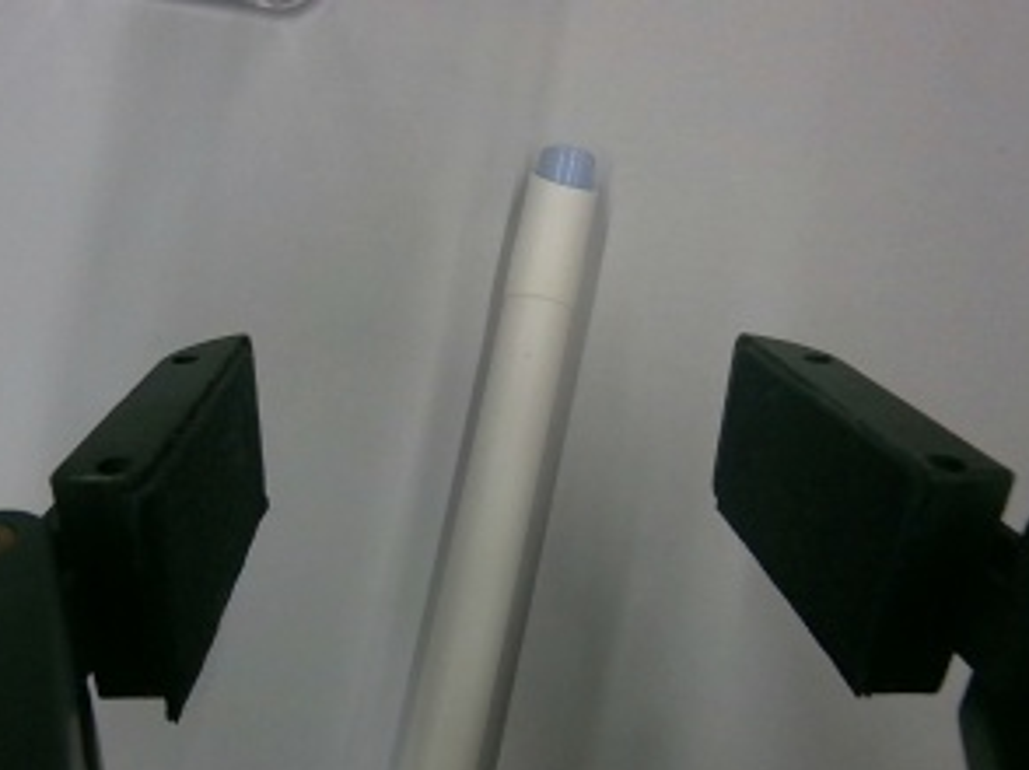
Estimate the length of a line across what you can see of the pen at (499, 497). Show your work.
Actual size ~ 1.6 cm
Edges: (456, 488), (542, 506)
Size in the image = sqrt((542 - 456)**2 + (506 - 488)**2) = 88 px
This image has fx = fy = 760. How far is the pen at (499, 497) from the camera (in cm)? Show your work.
Depth = focal length * actual size / size in the image = 760 * 1.6 / 88 = 13.8 cm
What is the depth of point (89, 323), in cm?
15.7
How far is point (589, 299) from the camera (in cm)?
14.7
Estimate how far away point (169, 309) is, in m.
0.155
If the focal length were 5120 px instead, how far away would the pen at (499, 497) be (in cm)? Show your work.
Depth = focal length * actual size / size in the image = 5120 * 1.6 / 88 = 93.1 cm
